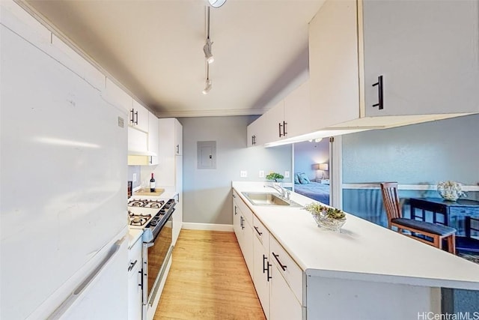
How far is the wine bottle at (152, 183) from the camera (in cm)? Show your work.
Opposite edges: (152, 172), (152, 192)
Physical size ~ 30.6 cm
Apparent size = 192 - 172 = 20 px
Focal length ~ 180 px
Depth = focal length * physical size / apparent size = 180 * 30.6 / 20 = 275.4 cm
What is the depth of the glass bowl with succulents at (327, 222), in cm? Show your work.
Opposite edges: (312, 216), (346, 220)
Physical size ~ 23.8 cm
Apparent size = sqrt((346 - 312)**2 + (220 - 216)**2) = 34 px
Depth = focal length * physical size / apparent size = 180 * 23.8 / 34 = 126.0 cm
